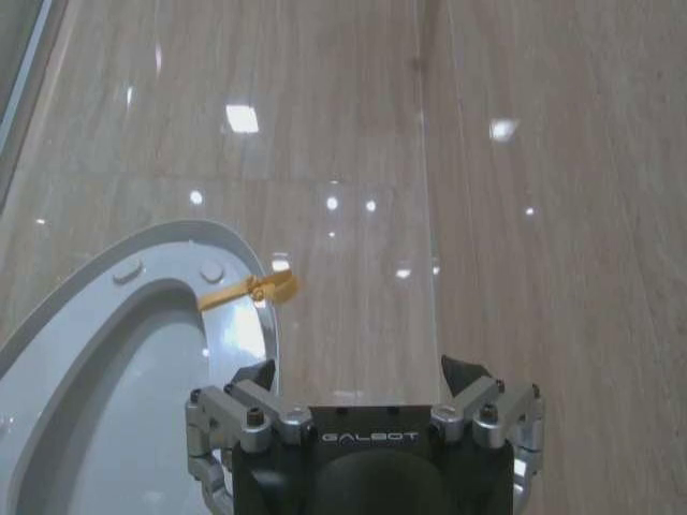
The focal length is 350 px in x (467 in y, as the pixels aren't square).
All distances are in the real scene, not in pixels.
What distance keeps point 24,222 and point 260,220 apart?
0.51 meters

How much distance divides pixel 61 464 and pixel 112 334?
0.447 ft

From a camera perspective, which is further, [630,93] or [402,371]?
[402,371]

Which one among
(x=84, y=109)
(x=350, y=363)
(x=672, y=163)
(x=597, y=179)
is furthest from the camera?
(x=84, y=109)

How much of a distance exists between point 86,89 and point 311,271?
72.6 centimetres

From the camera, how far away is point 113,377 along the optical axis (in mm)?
493

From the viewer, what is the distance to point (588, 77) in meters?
0.31

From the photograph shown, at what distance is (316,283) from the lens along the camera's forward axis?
0.74m

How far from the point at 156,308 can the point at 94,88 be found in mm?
674

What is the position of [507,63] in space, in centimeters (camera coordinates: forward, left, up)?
(46.3, -21.4, 20.5)

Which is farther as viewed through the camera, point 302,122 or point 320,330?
point 302,122

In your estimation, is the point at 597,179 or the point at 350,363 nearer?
the point at 597,179

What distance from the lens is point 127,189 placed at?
0.79 meters

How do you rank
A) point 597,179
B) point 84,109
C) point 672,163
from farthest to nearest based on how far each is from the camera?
point 84,109 > point 597,179 > point 672,163

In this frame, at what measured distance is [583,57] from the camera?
12.39 inches

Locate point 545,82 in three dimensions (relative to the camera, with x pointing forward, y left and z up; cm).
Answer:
(37.2, -21.4, 15.0)

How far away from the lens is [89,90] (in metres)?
0.89

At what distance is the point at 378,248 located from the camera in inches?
31.07

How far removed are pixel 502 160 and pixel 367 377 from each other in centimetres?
38.9

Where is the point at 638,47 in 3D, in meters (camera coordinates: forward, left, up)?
(0.259, -0.220, 0.124)

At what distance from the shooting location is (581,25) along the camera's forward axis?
1.053 feet

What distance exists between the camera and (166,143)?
2.777 feet

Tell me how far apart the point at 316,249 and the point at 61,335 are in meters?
0.46
